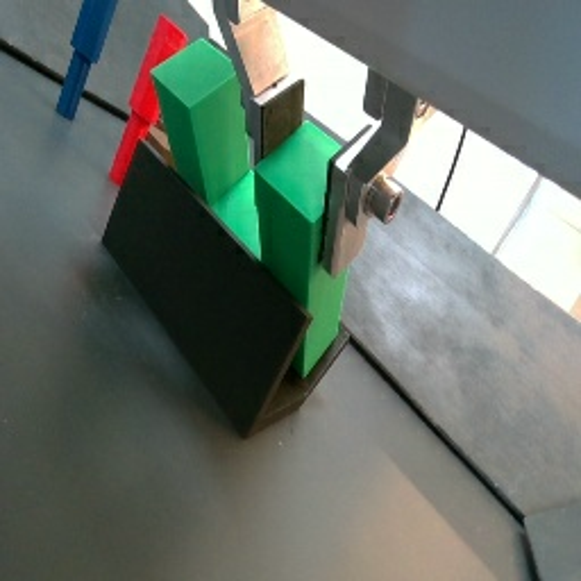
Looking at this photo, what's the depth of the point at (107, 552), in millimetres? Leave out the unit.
86

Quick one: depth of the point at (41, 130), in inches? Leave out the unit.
10.3

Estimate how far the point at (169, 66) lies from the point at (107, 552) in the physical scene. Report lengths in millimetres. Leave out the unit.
148

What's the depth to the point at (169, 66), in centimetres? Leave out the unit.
16.3

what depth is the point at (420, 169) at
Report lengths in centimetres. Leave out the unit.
119.8

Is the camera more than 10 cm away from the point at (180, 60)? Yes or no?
Yes.

